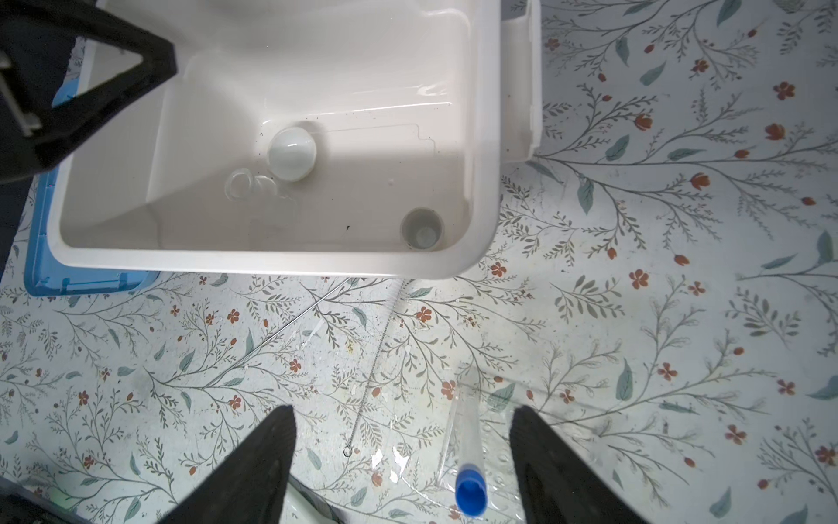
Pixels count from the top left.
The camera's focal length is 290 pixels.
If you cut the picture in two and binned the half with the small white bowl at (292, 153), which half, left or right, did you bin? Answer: Left
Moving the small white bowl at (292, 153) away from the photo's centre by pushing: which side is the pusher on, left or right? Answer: Right
